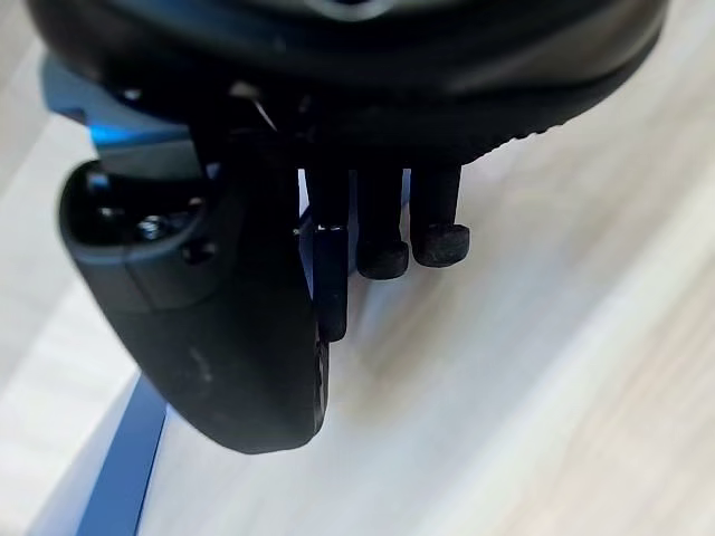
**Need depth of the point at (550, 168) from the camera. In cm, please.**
12.8 centimeters.

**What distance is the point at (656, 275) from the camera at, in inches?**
3.5 inches.

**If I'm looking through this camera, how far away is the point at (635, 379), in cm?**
8.2 centimeters.

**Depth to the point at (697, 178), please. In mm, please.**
93 millimeters.

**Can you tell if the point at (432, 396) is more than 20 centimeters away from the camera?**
No.

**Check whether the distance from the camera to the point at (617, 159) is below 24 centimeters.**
Yes.

